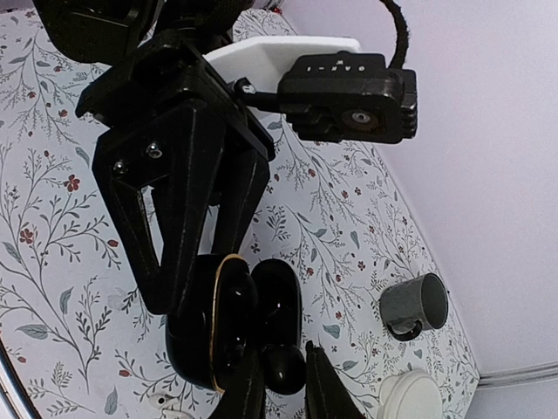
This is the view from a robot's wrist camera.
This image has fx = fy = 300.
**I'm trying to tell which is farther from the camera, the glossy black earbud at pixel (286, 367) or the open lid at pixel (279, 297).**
The open lid

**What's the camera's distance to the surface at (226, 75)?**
0.127 meters

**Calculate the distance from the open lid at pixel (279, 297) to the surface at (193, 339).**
0.037 meters

